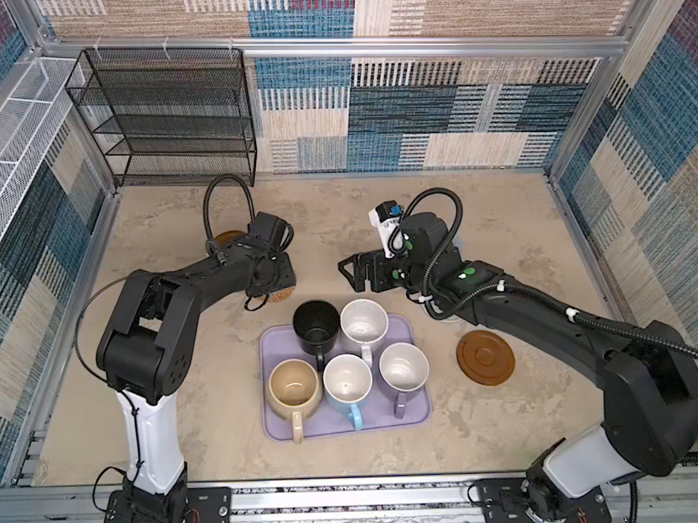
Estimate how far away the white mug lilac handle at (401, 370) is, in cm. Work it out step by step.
Physical span ≈ 10.6 cm
Endpoints: (386, 396), (416, 345)
Apparent span = √((416 − 386)² + (396 − 345)²) = 59 px
Focal length ≈ 460 px
Depth = focal length × physical span / apparent span = 460 × 10.6 / 59 = 82.6 cm
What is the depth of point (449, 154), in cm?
123.4
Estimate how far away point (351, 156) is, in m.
1.233
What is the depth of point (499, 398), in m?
0.867
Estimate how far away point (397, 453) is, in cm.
80.7
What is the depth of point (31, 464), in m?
0.823
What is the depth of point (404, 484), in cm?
78.7
